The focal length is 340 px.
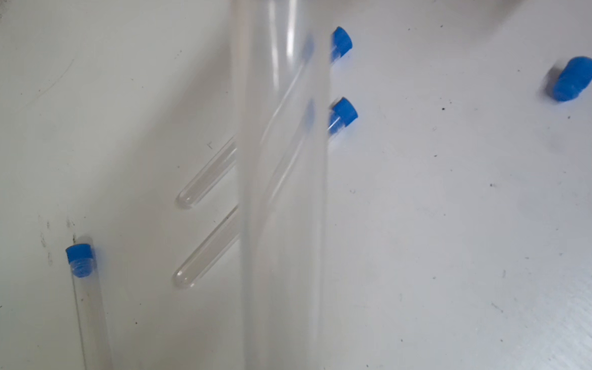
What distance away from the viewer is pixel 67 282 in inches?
9.56

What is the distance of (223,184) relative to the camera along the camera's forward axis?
0.241 metres

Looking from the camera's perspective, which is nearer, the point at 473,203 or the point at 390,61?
the point at 473,203

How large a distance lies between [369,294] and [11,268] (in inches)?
10.88

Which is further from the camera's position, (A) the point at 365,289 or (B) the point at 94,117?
(B) the point at 94,117

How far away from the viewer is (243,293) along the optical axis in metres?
0.215

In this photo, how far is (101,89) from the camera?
0.954 ft

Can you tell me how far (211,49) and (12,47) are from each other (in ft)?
0.704

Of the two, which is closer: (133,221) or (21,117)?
(133,221)

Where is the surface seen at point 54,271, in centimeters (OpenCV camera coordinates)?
(-18.6, 6.2, 24.8)

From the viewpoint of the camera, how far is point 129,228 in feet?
0.807

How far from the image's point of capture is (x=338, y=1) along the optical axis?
268mm

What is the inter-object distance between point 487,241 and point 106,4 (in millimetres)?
363

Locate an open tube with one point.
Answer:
[280,175]

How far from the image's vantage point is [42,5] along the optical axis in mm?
340

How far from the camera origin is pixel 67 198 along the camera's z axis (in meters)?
0.265

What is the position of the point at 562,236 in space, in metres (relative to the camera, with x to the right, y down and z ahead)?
(0.147, 0.028, 0.192)

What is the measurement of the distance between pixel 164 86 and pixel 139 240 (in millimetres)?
118
